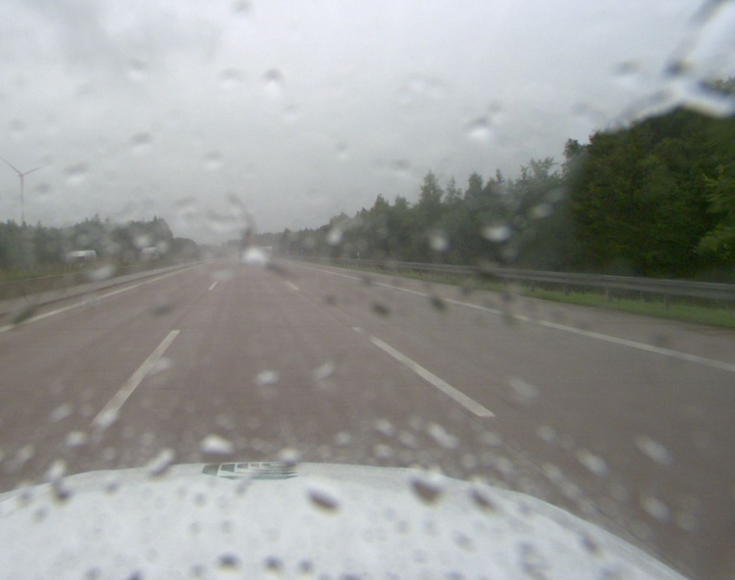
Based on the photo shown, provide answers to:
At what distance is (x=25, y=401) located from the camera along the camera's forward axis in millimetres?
5368

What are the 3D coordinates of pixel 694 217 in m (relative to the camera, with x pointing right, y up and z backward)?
(16.57, 3.98, -34.72)

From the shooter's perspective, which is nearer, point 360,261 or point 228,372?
point 228,372

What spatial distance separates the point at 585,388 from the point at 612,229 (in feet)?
123

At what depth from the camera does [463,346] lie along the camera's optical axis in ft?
30.6

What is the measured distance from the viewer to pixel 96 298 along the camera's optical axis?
1786cm

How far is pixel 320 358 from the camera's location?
814 cm

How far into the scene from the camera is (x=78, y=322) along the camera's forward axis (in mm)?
11635

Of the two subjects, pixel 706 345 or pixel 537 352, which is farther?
pixel 706 345

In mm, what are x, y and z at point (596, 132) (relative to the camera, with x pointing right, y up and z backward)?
(15986, 11491, -45851)

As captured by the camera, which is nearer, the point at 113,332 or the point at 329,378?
the point at 329,378

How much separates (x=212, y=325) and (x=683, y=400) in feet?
25.2

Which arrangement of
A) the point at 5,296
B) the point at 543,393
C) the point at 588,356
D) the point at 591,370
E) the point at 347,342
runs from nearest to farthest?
the point at 543,393 → the point at 591,370 → the point at 588,356 → the point at 347,342 → the point at 5,296

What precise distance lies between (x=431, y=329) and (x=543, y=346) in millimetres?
2375

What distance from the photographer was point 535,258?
5130 centimetres

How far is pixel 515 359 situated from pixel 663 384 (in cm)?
179

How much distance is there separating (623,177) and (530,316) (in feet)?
92.2

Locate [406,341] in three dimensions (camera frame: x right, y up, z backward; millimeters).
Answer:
(521, -818, -9827)

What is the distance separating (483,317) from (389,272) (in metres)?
23.4

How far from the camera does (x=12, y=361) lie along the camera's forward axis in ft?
23.8

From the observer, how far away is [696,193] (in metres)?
36.5

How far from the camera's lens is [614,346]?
10021 mm

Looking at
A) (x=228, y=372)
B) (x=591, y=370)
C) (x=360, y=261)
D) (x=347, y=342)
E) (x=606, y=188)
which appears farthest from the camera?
(x=360, y=261)
